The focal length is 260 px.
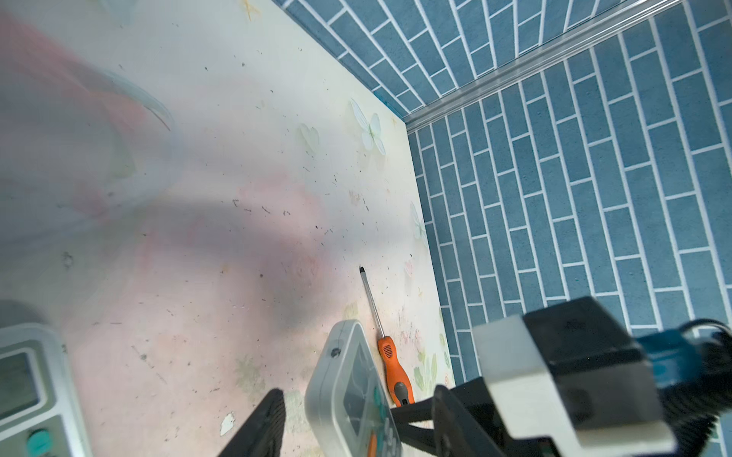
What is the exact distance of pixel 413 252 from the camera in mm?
547

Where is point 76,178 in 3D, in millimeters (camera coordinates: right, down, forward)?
(-158, -38, 146)

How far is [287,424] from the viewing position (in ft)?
0.742

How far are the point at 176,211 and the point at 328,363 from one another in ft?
0.517

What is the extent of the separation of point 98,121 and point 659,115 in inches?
30.83

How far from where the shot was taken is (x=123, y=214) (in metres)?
0.159

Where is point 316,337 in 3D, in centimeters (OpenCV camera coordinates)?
(-4.2, 8.8, 27.3)

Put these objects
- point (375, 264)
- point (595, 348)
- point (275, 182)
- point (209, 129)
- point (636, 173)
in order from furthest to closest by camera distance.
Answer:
point (636, 173)
point (375, 264)
point (275, 182)
point (209, 129)
point (595, 348)

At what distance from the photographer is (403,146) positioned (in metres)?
0.619

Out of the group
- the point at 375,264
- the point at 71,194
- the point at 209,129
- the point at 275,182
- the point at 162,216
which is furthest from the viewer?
the point at 375,264

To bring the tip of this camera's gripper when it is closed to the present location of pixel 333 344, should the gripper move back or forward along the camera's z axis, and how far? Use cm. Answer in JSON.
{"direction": "forward", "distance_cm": 2.2}

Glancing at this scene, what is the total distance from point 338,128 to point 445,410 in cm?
38.0

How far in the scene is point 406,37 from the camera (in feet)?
1.457

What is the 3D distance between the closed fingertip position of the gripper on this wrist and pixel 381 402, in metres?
0.064

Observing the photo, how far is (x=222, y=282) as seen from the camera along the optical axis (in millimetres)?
202

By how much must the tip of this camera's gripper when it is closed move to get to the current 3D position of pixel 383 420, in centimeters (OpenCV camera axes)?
(1.7, 4.0, 5.3)

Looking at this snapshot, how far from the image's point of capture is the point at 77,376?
13.2cm

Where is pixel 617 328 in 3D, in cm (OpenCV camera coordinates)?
(8.2, 2.3, 8.0)

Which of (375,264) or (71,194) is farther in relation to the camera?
(375,264)

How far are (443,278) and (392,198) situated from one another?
30.0cm

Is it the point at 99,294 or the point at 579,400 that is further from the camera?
the point at 99,294

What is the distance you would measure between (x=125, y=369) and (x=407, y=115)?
0.731 metres

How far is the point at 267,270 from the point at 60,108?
0.156 meters

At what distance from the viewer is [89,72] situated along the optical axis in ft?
0.523

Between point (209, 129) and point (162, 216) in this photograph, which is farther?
point (209, 129)

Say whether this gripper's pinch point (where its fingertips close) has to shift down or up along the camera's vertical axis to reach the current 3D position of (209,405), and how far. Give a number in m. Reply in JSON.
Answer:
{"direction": "down", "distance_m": 0.050}

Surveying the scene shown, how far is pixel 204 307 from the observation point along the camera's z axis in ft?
0.616
